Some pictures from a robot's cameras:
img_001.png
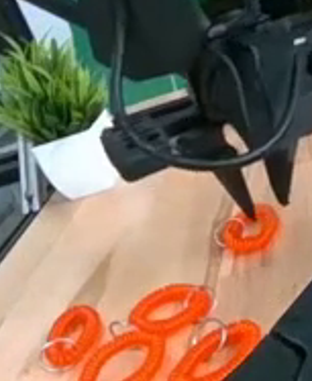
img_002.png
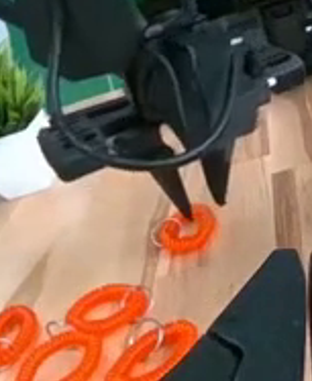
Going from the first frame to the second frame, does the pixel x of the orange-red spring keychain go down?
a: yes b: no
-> a
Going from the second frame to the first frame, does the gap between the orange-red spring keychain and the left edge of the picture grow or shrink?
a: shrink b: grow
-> b
